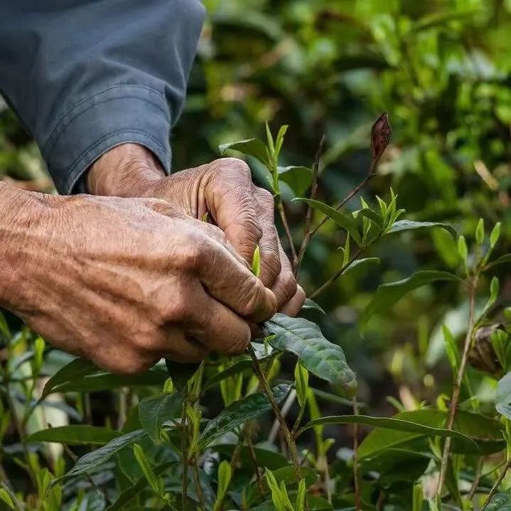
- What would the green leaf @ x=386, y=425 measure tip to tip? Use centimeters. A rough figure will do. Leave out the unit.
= 10
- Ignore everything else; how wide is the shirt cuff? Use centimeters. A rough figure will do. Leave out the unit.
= 11
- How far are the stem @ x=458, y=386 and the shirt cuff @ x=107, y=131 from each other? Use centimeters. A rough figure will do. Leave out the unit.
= 40
